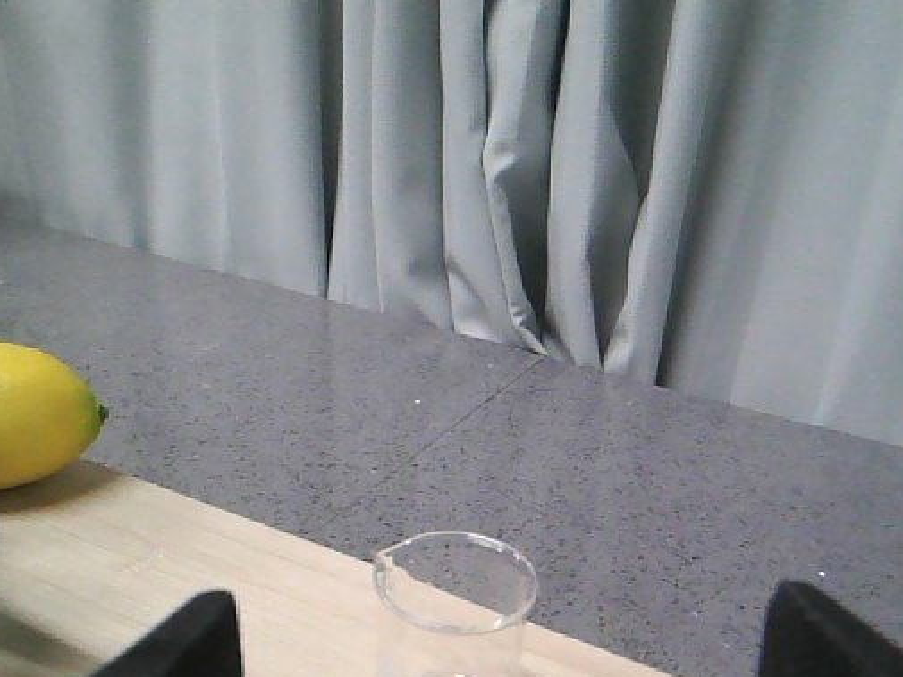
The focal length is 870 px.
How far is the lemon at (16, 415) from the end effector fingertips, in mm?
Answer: 314
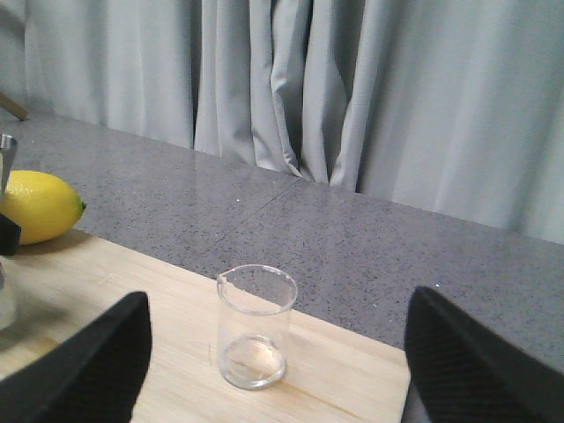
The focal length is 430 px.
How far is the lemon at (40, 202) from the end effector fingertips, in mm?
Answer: 315
